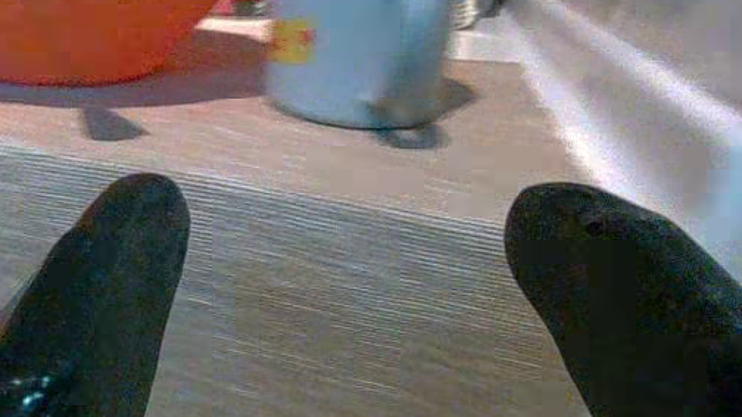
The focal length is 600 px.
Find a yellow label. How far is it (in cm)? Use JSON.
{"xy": [295, 36], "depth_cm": 22.7}
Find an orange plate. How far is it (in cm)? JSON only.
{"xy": [86, 11], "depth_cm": 21.3}
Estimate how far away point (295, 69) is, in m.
0.232
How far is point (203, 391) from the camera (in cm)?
21.8
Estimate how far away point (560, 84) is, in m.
0.304
